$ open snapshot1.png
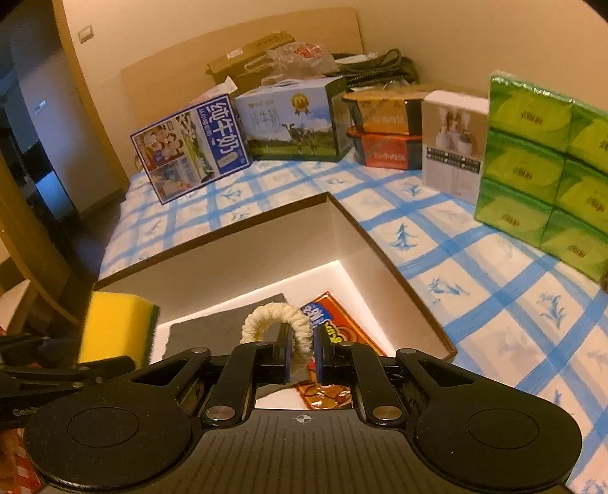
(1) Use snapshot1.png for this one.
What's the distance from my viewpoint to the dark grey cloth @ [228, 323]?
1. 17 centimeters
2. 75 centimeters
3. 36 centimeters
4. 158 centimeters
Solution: 3
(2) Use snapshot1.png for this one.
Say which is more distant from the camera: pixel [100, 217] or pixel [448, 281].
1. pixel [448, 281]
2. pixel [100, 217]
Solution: 2
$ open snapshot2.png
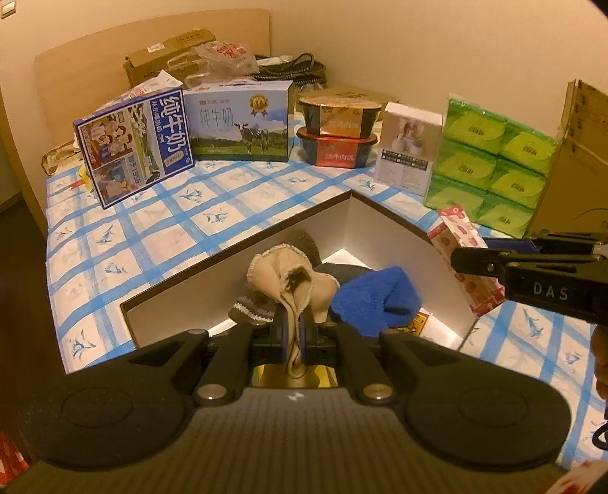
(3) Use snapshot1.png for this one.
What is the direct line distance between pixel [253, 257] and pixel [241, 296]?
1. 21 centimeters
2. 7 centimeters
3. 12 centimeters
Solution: 2
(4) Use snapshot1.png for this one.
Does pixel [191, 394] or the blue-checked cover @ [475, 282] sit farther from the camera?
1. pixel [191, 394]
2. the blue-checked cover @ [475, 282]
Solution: 2
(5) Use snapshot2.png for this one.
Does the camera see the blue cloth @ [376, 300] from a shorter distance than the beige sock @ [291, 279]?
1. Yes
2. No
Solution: 2
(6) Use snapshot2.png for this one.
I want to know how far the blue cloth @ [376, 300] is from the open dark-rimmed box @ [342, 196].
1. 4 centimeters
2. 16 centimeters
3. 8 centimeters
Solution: 2
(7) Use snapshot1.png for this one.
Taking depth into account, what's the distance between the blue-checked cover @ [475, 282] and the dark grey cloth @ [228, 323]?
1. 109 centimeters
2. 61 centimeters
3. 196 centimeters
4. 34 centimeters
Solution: 4
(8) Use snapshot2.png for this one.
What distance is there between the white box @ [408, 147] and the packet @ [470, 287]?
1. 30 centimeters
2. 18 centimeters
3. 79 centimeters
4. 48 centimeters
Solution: 4
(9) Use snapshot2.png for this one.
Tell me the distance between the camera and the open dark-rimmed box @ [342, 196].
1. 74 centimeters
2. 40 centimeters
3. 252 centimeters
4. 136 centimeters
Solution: 2
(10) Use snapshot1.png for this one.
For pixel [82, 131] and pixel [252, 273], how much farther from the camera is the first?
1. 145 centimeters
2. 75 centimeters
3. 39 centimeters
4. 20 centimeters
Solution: 1
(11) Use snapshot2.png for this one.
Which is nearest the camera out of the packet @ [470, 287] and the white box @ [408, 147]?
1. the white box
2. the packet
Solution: 2
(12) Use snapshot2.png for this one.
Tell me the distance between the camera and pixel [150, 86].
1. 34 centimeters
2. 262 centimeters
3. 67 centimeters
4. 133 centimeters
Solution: 3
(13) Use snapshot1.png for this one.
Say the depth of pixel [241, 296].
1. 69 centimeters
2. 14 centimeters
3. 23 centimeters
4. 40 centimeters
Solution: 4
